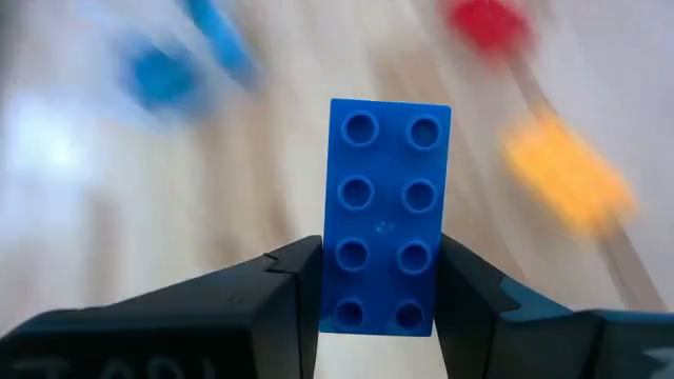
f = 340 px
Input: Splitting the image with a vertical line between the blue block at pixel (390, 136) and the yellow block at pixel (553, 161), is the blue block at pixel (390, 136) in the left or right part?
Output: Left
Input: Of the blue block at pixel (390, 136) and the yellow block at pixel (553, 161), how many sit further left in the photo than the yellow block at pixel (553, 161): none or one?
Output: One
